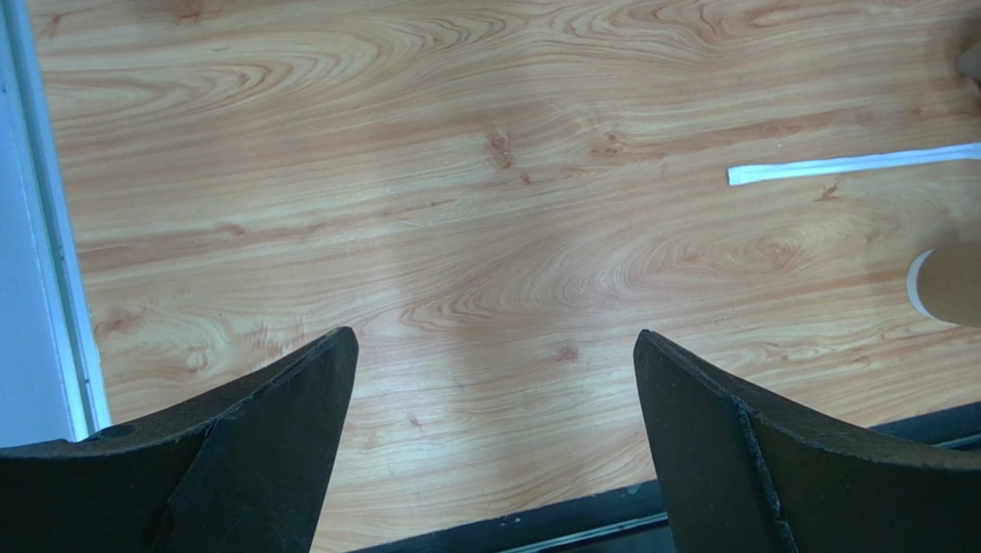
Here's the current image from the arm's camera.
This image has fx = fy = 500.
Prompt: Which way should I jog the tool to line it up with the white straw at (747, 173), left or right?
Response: right

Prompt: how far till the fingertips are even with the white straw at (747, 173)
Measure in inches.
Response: 10.0 inches

